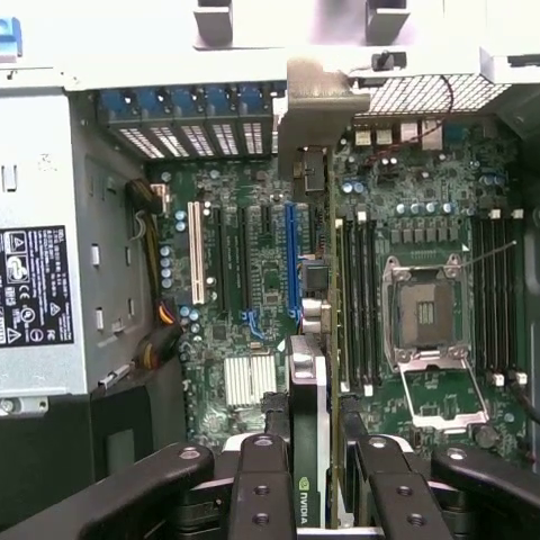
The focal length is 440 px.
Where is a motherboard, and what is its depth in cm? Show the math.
Location: (420, 255)
Opposite edges: (170, 302), (520, 289)
Apparent span = sqrt((520 - 170)^2 + (302 - 289)^2) = 350 px
Physical span: about 30.9 cm
Distance = focal length * physical span / apparent span = 440 * 30.9 / 350 = 38.8 cm
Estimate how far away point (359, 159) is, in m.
0.381
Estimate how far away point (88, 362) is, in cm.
24.4
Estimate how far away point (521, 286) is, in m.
0.394
